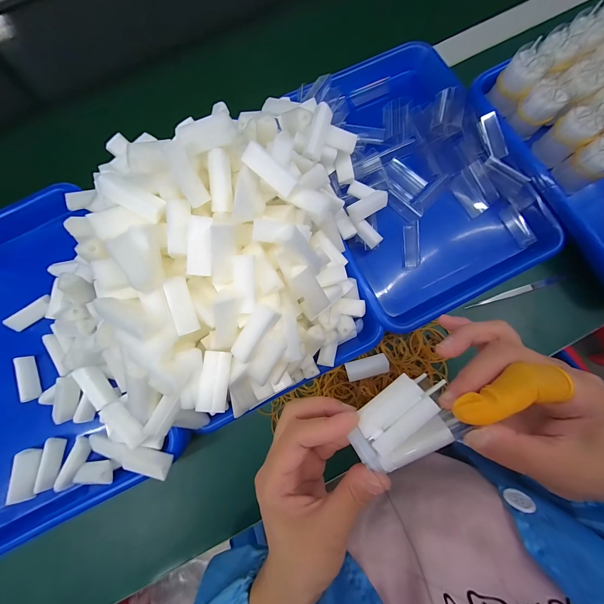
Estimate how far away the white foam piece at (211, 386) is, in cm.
20.8
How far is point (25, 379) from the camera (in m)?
0.280
